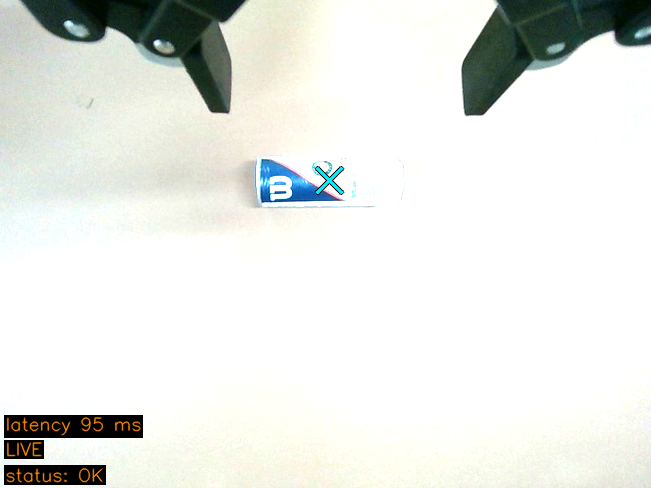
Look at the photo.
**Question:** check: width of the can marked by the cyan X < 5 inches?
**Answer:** Yes

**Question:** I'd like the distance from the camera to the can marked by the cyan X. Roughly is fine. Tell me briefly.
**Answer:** That's 22 inches.

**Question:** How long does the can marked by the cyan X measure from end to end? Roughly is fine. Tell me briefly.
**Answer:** Somewhere around 8 inches.

